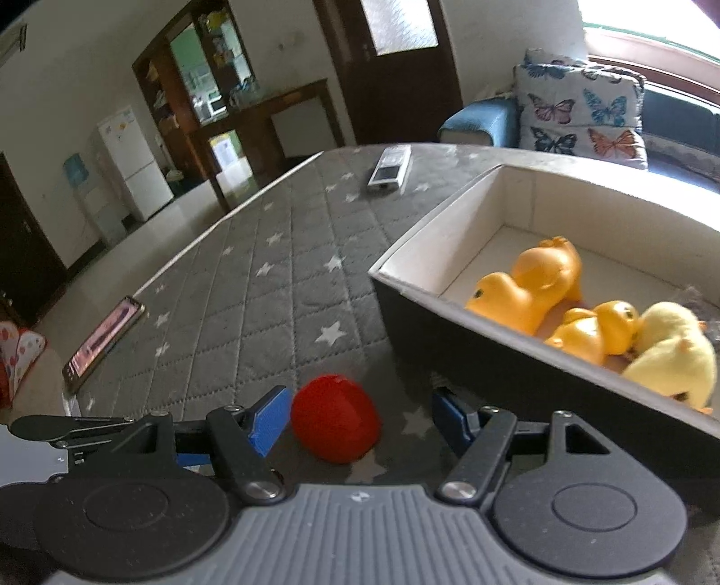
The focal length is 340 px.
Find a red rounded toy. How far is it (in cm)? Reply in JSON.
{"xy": [333, 417], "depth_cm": 18.7}
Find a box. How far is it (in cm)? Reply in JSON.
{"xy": [438, 263], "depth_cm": 24.7}
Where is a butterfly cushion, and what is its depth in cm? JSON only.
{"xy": [576, 110], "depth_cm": 101.9}
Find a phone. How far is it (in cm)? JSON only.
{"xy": [128, 309], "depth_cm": 39.1}
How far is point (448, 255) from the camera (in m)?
0.252
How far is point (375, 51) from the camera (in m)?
1.899
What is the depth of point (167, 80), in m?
2.883
